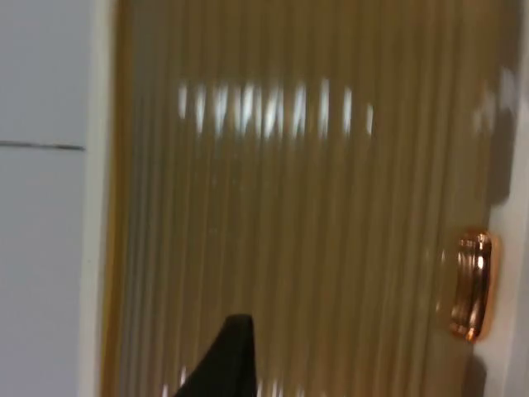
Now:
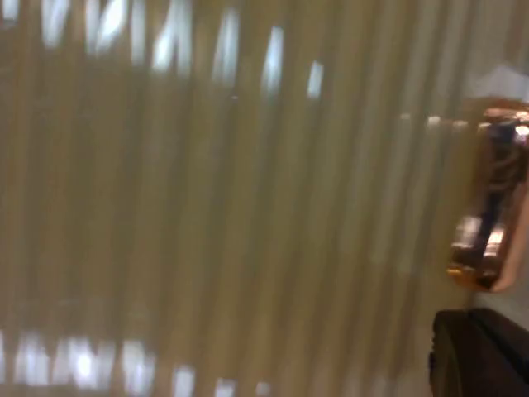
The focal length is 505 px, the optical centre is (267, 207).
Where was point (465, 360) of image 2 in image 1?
on the gripper
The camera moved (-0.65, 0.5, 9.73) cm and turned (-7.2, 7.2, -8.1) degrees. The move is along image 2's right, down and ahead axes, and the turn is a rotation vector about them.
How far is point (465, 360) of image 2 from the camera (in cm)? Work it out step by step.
Same point in image 1: it moves with the camera, so can't triangulate
Depth: about 9.4 cm
